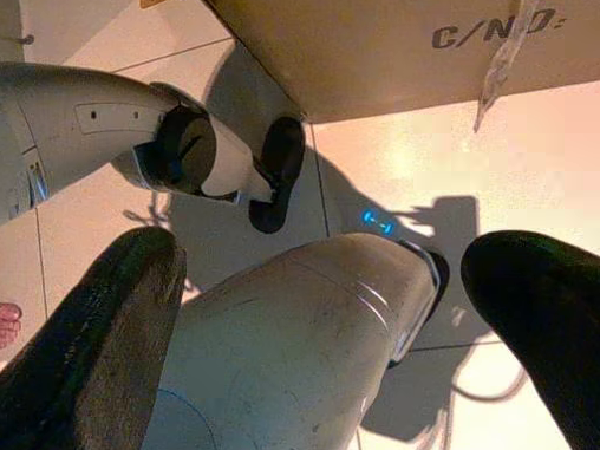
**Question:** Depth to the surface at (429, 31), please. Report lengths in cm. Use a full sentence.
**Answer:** From the viewpoint of this photo, the surface at (429, 31) is 45.2 cm away.

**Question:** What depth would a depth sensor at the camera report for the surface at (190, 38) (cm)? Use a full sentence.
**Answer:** Along the camera's viewing axis, the surface at (190, 38) is 80.2 cm out.

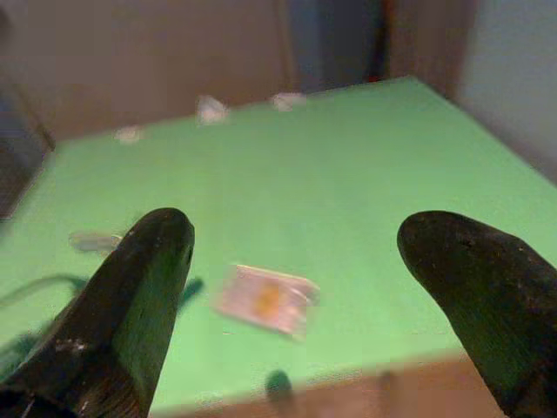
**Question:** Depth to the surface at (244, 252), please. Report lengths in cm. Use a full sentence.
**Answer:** From the viewpoint of this photo, the surface at (244, 252) is 36.1 cm away.

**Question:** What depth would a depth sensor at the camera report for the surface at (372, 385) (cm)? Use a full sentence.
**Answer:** Along the camera's viewing axis, the surface at (372, 385) is 27.0 cm out.

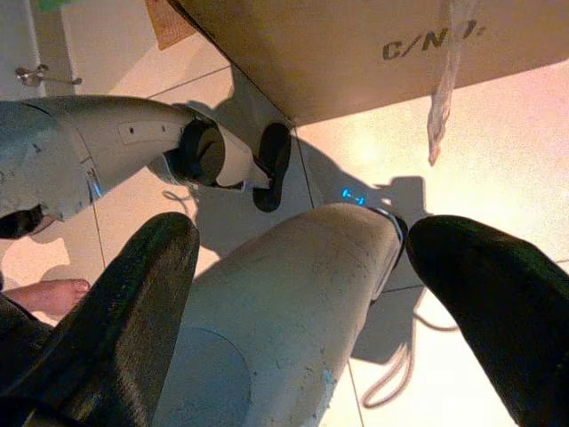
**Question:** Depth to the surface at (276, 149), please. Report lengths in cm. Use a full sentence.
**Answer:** From the viewpoint of this photo, the surface at (276, 149) is 70.5 cm away.

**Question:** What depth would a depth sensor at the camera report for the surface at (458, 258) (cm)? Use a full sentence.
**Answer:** Along the camera's viewing axis, the surface at (458, 258) is 8.4 cm out.

